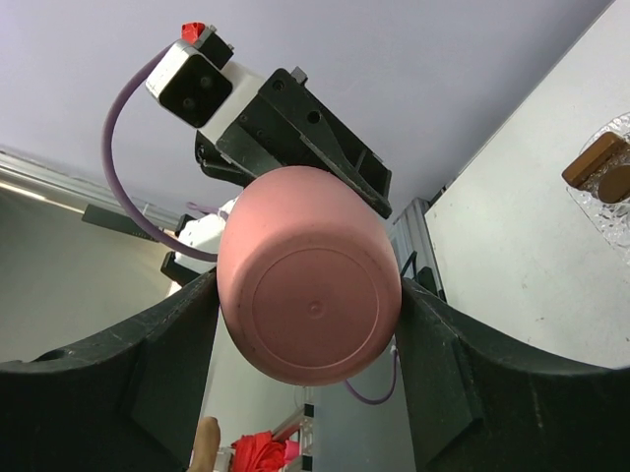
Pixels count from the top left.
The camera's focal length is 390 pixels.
**Estimate the depth separation of point column 390, row 423 relative to point column 358, row 187. I need it in millimeters.**
463 millimetres.

**At what distance from the camera does point column 288, row 321 appear (millimeters)?**
Approximately 114 millimetres.

**Given point column 319, row 71 and point column 319, row 221, return the one closer to the camera.**
Point column 319, row 221.

**Identify the one closer to the camera: point column 319, row 121 or point column 301, row 389.**
Point column 319, row 121, I think.

**How far is point column 319, row 121 from point column 319, row 71 (millimeters)?**
About 488 millimetres apart.

**How distant is point column 390, row 423 from point column 301, row 389 (millimeters)?**
It comes to 443 millimetres.

**Give the 3D distance separating point column 358, row 187 and point column 288, row 321. I need it in millimeters.**
I get 109 millimetres.

